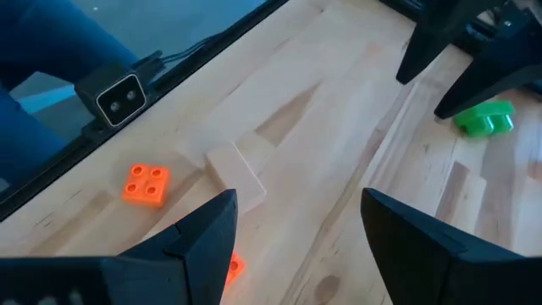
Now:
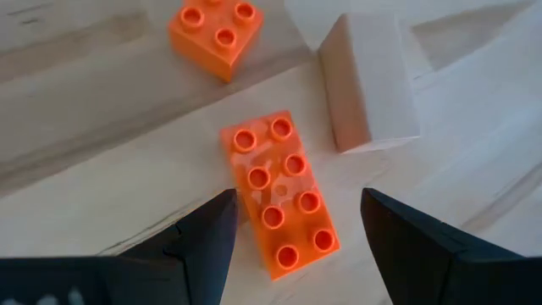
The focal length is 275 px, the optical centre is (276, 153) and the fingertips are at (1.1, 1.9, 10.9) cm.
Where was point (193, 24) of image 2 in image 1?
[133, 191]
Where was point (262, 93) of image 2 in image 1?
[184, 202]
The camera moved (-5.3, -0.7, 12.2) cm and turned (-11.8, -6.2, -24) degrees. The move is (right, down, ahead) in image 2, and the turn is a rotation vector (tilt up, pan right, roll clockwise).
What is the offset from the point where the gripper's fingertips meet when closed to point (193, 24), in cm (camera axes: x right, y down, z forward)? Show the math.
Same point in image 1: (133, 191)
Lens distortion: small
Corrected for the turn = (133, 191) rotated by (11.8, 6.2, 24) degrees = (175, 82)
Parallax in y = 82 - 24 = 58 px
Pixels from centre = 82 - 153 = -71 px
Depth = (focal length × move down - pixels from centre × move ahead) / parallax = (275 × (-0.7) - (-71) × 12.2) / 58 = (-192.5 - (-866.2)) / 58 = 673.7 / 58 = 11.6 cm
Right of the camera = (x - centre x) × depth / focal length = (193 - 276) × 11.6 / 275 = -3.5 cm
Down from the camera = (y - centre y) × depth / focal length = (24 - 153) × 11.6 / 275 = -5.4 cm
From the fingertips = (right, down, depth) - fingertips = (-3.5, -5.4, 11.6) - (1.1, 1.9, 10.9) = (-4.6, -7.3, 0.7) cm
Between the fingers? no
